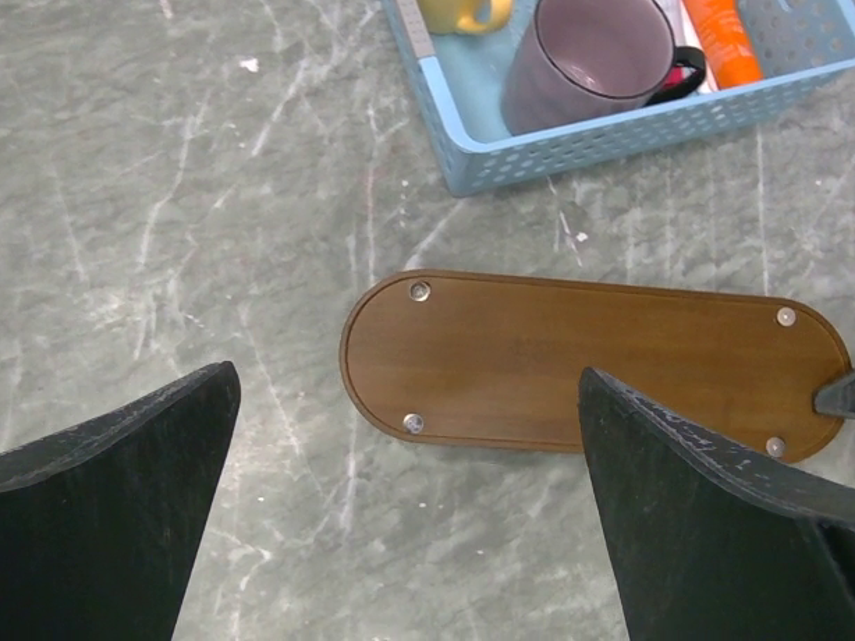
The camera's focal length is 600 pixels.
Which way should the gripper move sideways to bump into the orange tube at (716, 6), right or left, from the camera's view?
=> right
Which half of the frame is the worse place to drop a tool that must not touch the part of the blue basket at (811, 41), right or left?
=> right
